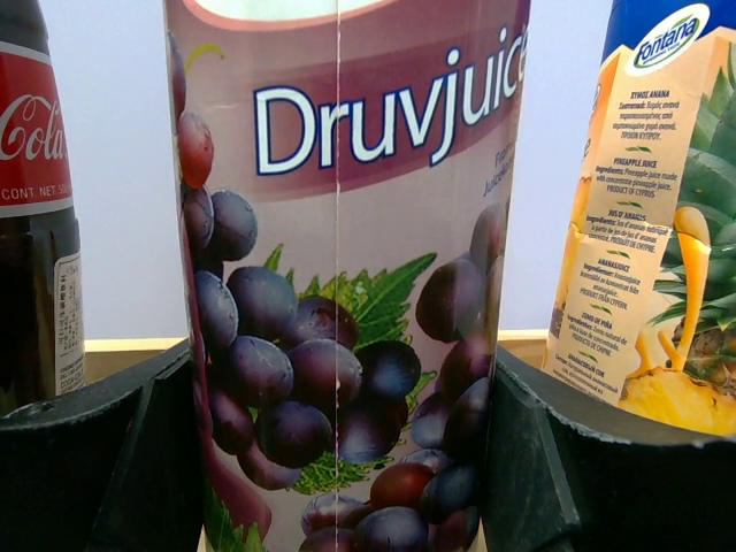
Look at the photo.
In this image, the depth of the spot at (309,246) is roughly 7.0 centimeters.
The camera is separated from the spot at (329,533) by 8.4 centimeters.
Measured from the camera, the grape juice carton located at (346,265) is 7.0 centimeters away.
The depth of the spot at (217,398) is 8.3 centimeters.
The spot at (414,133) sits 6.7 centimeters from the camera.
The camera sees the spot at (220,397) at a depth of 8.3 centimeters.
